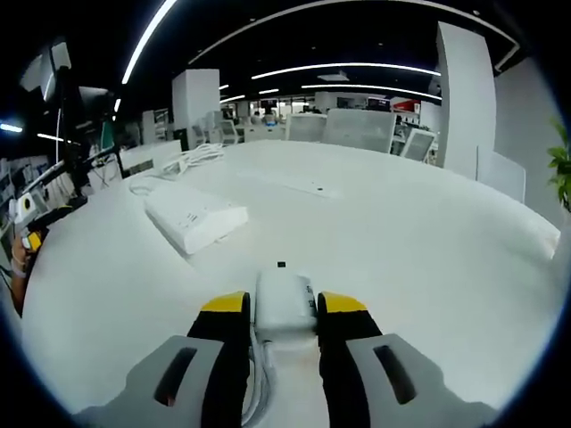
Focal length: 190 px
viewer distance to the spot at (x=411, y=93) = 2.970 meters
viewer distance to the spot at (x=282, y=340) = 0.089 meters
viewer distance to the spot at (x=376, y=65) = 2.798 meters
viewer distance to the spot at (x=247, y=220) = 0.244 meters
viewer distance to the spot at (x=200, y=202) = 0.224 meters
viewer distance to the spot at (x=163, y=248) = 0.199 meters
